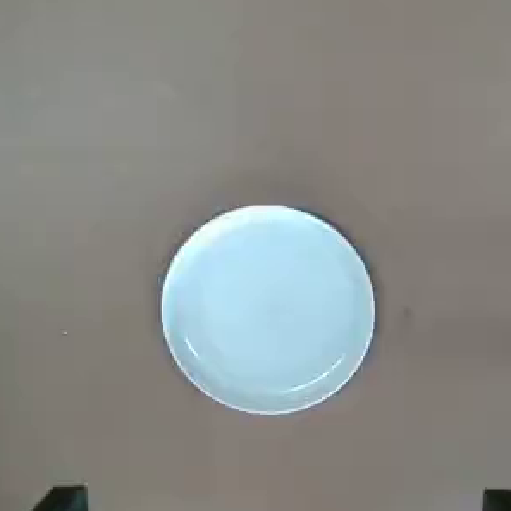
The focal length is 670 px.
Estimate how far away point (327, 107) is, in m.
0.57
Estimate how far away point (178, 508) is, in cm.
63.1
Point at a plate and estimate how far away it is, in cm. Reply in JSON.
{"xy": [265, 295], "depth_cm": 58.4}
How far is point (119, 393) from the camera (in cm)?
61.1
